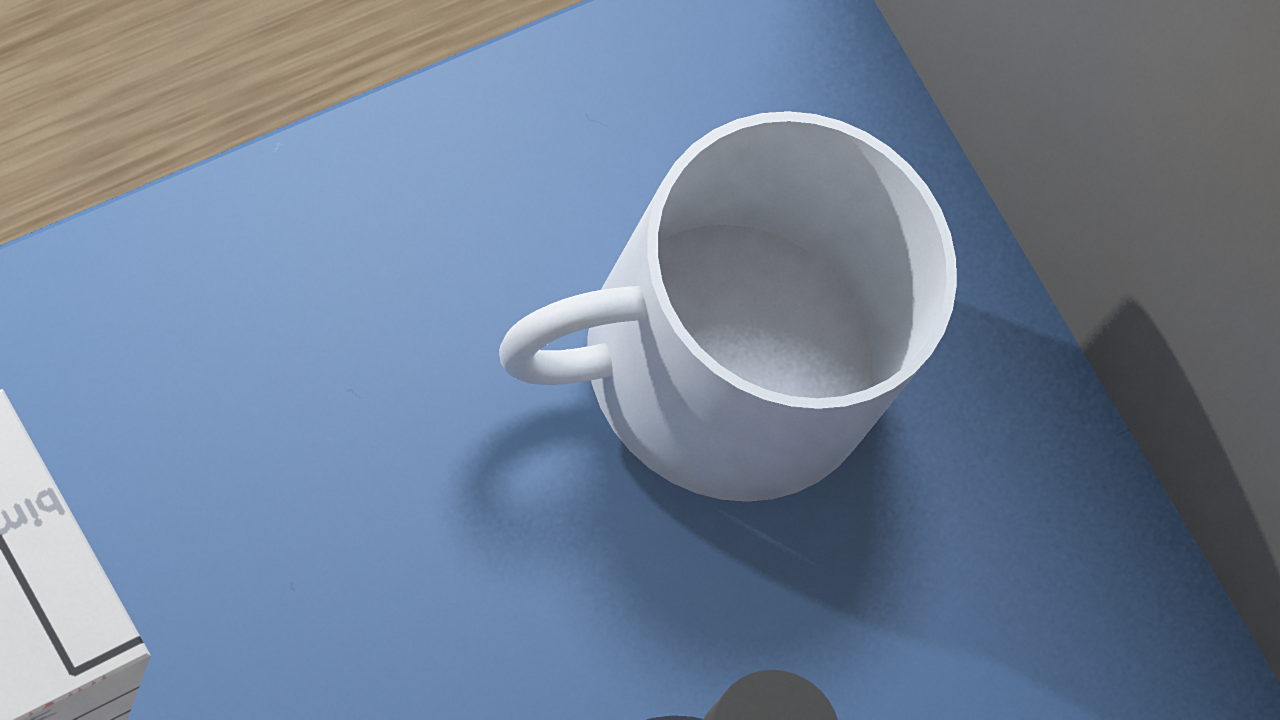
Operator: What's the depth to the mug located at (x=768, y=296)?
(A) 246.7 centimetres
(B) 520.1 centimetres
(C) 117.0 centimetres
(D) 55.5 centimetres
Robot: (C)
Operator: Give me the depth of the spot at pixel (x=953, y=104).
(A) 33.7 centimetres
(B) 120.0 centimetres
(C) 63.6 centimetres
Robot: (B)
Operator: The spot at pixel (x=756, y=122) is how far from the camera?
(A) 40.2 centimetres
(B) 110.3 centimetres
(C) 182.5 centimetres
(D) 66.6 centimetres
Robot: (B)
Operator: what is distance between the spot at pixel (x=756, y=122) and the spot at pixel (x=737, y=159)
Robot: 2.5 centimetres
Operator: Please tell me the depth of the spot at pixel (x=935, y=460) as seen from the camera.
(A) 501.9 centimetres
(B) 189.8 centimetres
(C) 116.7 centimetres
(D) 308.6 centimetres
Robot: (C)
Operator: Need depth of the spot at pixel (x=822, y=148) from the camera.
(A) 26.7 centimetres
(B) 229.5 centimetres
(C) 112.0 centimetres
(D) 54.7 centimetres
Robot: (C)
